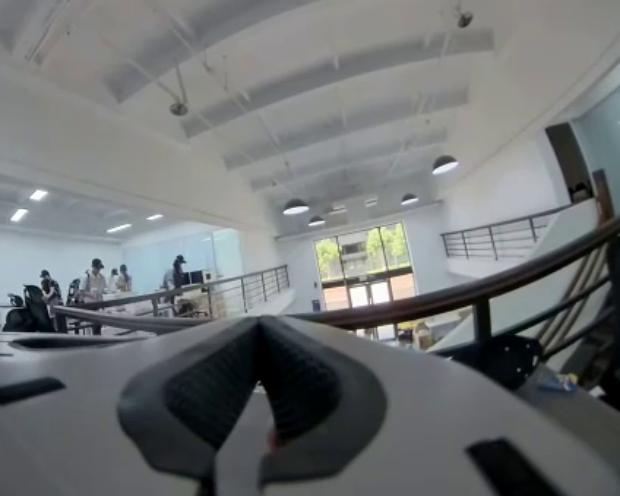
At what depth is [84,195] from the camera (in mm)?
1458

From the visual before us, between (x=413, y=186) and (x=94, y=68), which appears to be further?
(x=413, y=186)

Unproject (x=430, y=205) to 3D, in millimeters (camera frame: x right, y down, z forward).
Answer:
(3429, -1073, 5982)

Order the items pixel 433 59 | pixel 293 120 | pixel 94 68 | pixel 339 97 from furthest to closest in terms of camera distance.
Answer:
pixel 293 120 > pixel 339 97 > pixel 433 59 > pixel 94 68

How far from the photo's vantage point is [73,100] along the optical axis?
1.148 metres

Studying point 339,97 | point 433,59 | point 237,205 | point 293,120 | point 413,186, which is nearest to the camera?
point 433,59

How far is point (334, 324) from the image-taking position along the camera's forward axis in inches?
33.91

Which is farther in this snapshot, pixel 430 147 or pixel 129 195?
pixel 430 147

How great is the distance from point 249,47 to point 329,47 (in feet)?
3.535

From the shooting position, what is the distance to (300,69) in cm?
247.9

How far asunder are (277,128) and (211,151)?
1.436 m

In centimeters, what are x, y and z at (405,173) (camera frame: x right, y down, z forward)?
(279.0, -201.0, 598.2)

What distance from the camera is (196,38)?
1423mm

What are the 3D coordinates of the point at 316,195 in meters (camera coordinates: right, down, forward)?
(0.223, -1.545, 6.459)

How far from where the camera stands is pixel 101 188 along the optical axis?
1658 mm

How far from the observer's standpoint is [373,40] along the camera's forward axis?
2.170 meters

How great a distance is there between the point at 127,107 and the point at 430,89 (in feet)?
16.599

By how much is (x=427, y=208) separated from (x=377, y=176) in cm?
168.4

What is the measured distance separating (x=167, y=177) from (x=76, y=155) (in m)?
1.441

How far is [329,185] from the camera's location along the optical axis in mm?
6243

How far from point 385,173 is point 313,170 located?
216.4cm

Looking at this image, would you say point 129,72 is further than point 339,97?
No

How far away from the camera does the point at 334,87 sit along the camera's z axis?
2.785 meters
